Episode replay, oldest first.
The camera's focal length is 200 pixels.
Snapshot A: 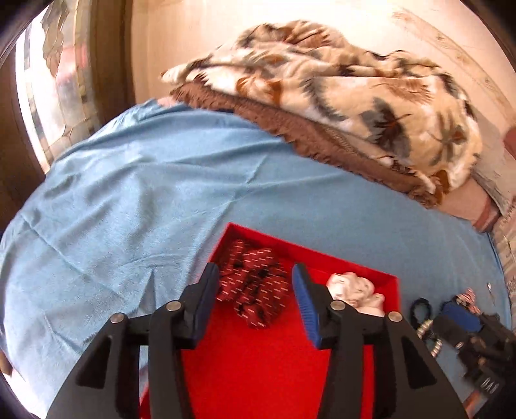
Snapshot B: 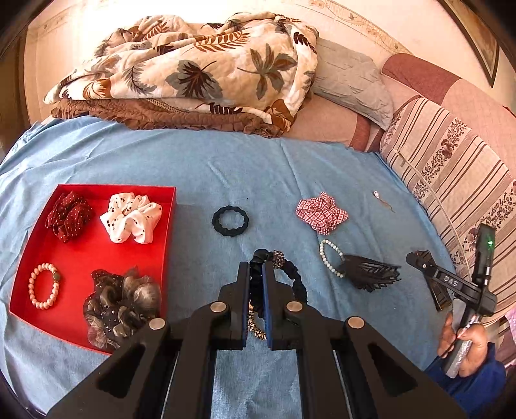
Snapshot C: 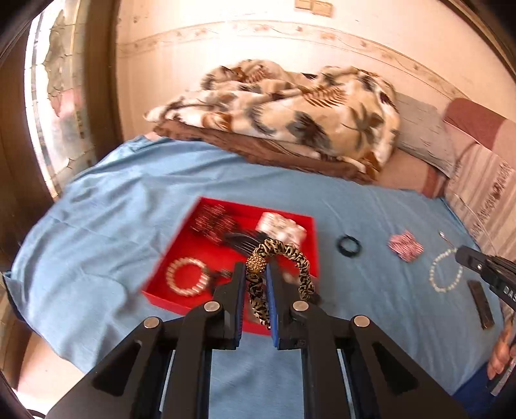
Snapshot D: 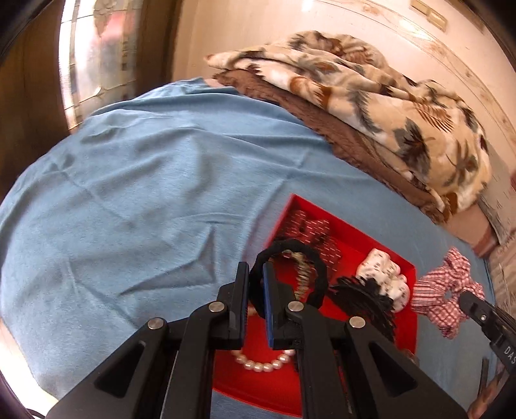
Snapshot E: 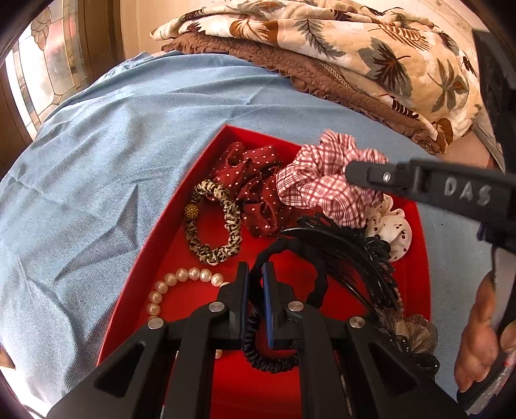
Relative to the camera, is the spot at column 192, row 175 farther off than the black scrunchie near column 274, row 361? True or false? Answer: True
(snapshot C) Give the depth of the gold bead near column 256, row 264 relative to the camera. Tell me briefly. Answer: Roughly 120mm.
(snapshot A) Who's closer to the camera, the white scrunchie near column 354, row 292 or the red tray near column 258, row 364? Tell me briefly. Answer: I'd say the red tray.
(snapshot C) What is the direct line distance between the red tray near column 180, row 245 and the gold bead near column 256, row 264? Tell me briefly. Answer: ~246mm
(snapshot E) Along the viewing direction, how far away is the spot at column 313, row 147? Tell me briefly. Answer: About 142mm.
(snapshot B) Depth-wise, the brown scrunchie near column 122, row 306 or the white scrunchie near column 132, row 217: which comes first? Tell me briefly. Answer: The brown scrunchie, it seems.
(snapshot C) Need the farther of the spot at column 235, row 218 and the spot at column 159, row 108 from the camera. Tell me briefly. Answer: The spot at column 159, row 108 is the farther one.
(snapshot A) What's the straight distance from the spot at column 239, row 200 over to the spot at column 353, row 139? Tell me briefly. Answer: It comes to 287mm.
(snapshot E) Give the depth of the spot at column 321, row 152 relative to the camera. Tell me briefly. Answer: It's 140mm away.
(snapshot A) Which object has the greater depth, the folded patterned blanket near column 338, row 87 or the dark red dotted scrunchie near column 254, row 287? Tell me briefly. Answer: I think the folded patterned blanket.
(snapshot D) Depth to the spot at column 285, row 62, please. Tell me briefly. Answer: 438mm, roughly.
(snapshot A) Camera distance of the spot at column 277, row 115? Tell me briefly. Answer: Approximately 418mm.
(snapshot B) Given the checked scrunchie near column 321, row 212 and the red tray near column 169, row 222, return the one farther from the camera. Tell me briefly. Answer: I think the checked scrunchie.
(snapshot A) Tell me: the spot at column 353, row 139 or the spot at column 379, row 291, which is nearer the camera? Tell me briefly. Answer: Should be the spot at column 379, row 291.
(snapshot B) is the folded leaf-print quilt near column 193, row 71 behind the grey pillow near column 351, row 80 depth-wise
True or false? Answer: False
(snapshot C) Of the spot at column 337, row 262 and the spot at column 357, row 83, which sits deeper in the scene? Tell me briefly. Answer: The spot at column 357, row 83, it's more distant.
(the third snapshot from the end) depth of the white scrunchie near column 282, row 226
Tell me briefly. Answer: That's 360mm.
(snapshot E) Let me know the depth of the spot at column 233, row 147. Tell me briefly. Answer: Around 178mm.
